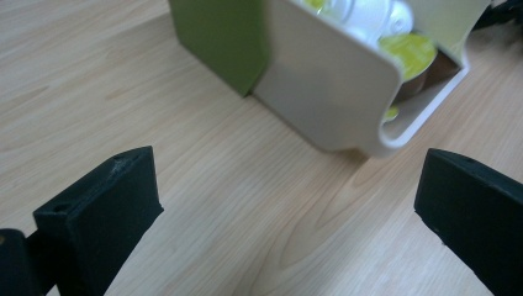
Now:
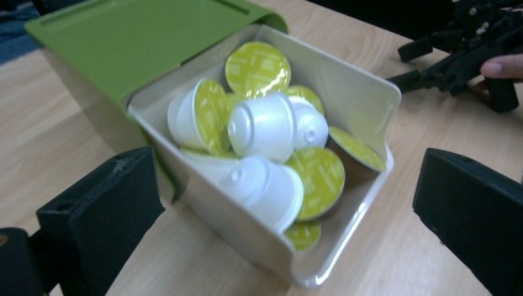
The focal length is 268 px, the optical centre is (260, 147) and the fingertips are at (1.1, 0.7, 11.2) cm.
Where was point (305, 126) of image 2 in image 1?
[393, 16]
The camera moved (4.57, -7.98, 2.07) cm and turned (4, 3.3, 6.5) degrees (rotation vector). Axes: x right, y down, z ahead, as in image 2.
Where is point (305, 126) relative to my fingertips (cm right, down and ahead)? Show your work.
In image 1: (393, 16)
Lens distortion: small
Without the rotation = (393, 16) rotated by (-4, -3.3, -6.5) degrees = (357, 29)
Parallax in y = 29 − 126 = -97 px
Pixels from centre = 29 − 147 = -118 px
Depth = (focal length × move down − pixels from centre × move ahead) / parallax = (268 × (-7.98) − (-118) × 2.07) / (-97) = (-2138.64 − (-244.26)) / (-97) = -1894.38 / (-97) = 19.5 cm
Right of the camera = (x − centre x) × depth / focal length = (305 − 260) × 19.5 / 268 = 3.3 cm
Down from the camera = (y − centre y) × depth / focal length = (126 − 147) × 19.5 / 268 = -1.5 cm
From the fingertips = (right, down, depth) − fingertips = (3.3, -1.5, 19.5) − (1.1, 0.7, 11.2) = (2.2, -2.2, 8.3) cm
Is that point where the fingertips would close? no
